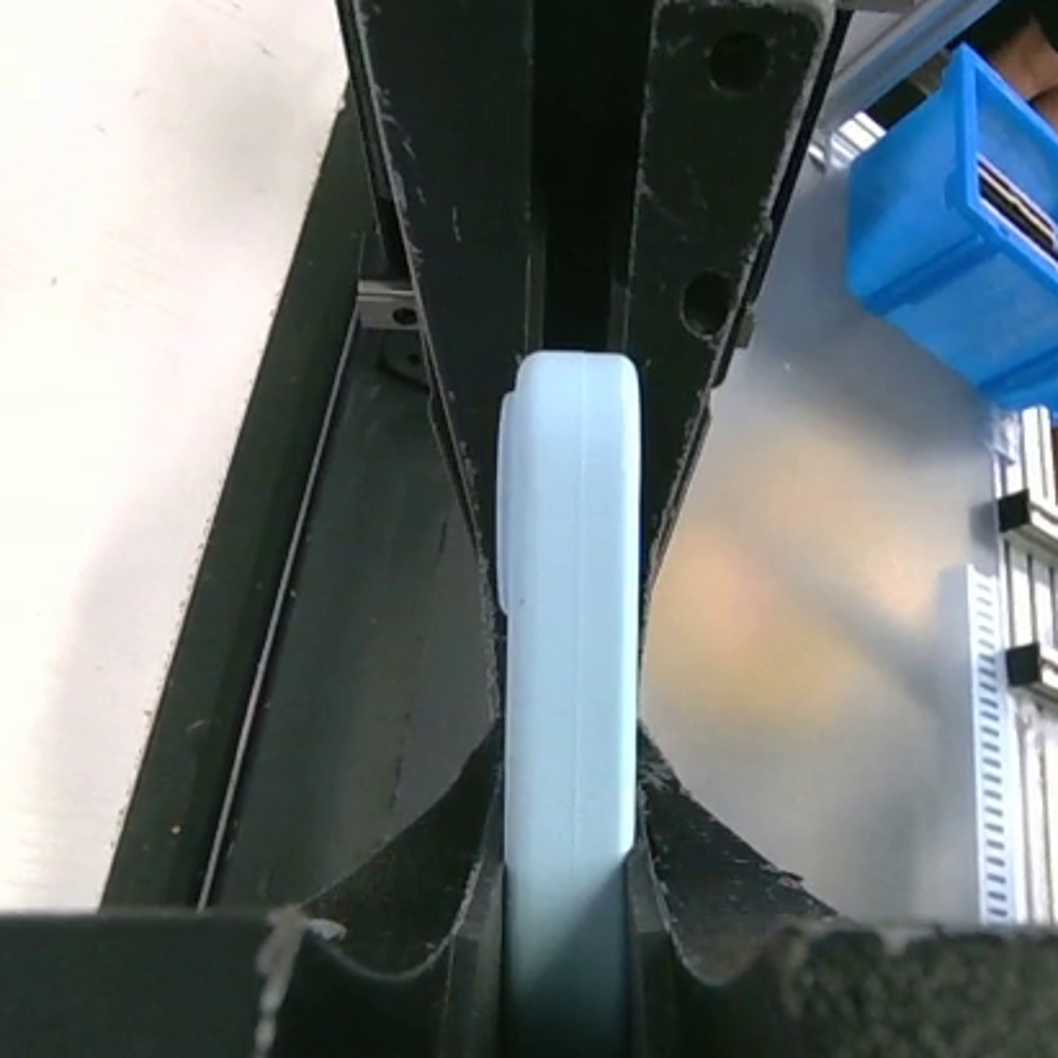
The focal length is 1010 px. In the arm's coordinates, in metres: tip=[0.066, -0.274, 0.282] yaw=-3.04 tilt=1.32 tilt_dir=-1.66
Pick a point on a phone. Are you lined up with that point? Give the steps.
Phone: pixel (572, 686)
Going straight down, the gripper lands at: (110, 894)
Offset right in the image ≈ -0.032 m (measured in the arm's xy plane; from this camera angle, the point appears right of the landing spot)
Offset up in the image ≈ -0.010 m (measured in the arm's xy plane; from this camera angle, the point appears above the landing spot)
Image right, in the arm's axes = (cos(yaw), sin(yaw)) = (cos(-3.04), sin(-3.04)) = (-0.995, -0.101)
Image up, in the arm's axes = (-sin(yaw), cos(yaw)) = (0.101, -0.995)
Move = offset right × image right + offset up × image up = -0.032 × (-0.995, -0.101) + (-0.010) × (0.101, -0.995) = (0.031, 0.013) m
Goal = tip + move = (0.066, -0.274) + (0.031, 0.013) = (0.097, -0.261) m
Length of the move = √(0.031² + 0.013²) = 0.034 m
Lined up (within 0.02 m)? 0.034 ≥ 0.02, so no
